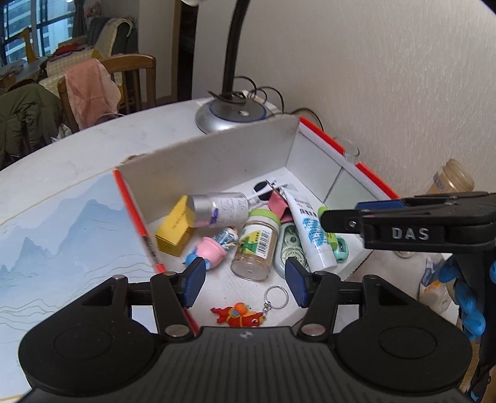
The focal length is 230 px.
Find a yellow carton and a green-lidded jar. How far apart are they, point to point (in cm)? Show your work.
Yellow carton: pixel (173, 235), depth ≈ 26.3 cm
Green-lidded jar: pixel (252, 260), depth ≈ 24.8 cm
Difference across the image ≈ 9.6 cm
Depth difference = 26.3 − 24.8 = 1.5 cm
Distance = √(difference across the image² + depth difference²) = √(9.6² + 1.5²) = 9.7 cm
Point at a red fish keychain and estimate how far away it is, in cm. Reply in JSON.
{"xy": [238, 315], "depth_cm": 23.4}
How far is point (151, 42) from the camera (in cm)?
146.7
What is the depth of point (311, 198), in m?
0.383
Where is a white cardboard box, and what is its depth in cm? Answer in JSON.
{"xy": [285, 148], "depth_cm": 38.3}
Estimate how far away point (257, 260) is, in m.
0.248
